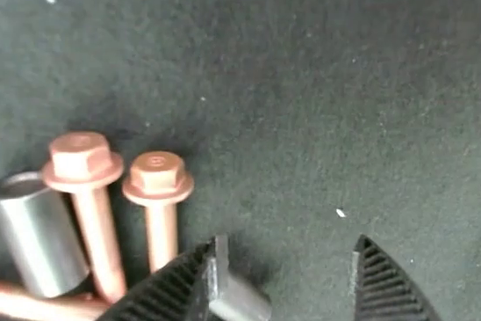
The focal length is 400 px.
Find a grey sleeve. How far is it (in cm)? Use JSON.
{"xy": [36, 234], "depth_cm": 12.4}
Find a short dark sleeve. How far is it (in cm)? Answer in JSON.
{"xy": [240, 302], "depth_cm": 16.6}
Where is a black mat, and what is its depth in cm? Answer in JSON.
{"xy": [336, 86], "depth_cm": 15.1}
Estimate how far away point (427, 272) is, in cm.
21.5
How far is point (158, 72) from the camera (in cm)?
12.8
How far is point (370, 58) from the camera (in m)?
0.151
